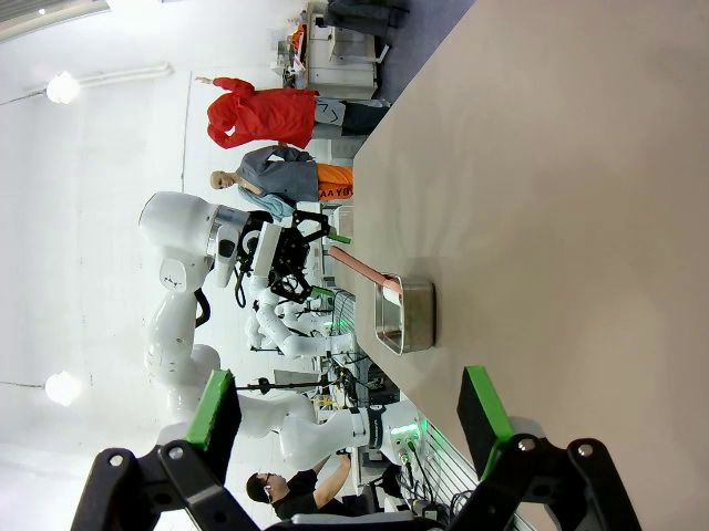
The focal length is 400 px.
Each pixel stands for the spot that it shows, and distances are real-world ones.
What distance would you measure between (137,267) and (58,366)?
1616 mm

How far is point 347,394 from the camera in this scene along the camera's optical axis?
2.348m

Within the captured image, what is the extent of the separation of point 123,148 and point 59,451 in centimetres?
371.7

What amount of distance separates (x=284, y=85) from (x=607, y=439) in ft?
15.605

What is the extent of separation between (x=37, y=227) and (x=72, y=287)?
0.886m

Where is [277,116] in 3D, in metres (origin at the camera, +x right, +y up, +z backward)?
(-0.657, 1.306, -3.132)

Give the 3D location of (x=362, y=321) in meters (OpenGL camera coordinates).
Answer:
(0.019, -0.141, -1.164)

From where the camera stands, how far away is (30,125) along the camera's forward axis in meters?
3.571

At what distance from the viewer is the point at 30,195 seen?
11.839 ft

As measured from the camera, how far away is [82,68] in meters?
3.522

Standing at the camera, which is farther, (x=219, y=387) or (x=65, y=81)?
(x=65, y=81)

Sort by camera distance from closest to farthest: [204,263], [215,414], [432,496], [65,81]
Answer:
[215,414]
[204,263]
[432,496]
[65,81]

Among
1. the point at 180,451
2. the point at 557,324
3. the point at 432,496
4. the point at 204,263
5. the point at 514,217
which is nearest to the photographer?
the point at 180,451

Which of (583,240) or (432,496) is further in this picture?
(432,496)

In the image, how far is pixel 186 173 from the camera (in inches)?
161.94

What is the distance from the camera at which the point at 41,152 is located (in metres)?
3.632

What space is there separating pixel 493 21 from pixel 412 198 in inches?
14.26

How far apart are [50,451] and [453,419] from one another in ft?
17.187

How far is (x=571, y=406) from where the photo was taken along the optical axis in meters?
0.299

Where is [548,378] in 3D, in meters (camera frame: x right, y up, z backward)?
(0.178, -0.098, -0.333)

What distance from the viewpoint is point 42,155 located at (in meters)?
3.638

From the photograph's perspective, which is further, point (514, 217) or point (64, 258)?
point (64, 258)

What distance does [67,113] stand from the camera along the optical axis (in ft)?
12.161
